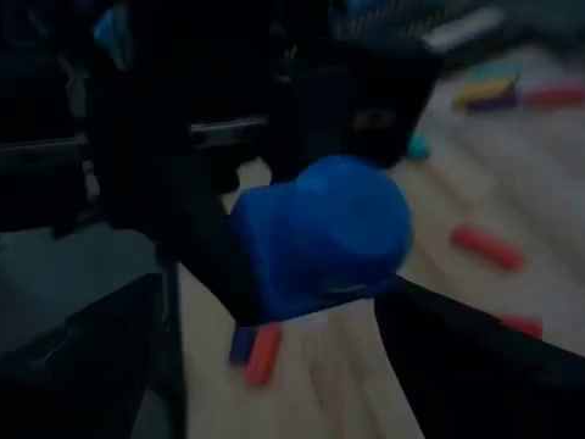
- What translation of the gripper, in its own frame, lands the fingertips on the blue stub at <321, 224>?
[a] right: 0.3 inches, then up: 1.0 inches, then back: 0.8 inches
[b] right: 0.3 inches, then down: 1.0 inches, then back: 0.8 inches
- a
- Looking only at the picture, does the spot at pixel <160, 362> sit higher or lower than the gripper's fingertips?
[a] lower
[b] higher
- a
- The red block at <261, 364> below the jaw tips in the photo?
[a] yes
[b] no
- a
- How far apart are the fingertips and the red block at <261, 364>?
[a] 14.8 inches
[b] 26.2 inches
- a
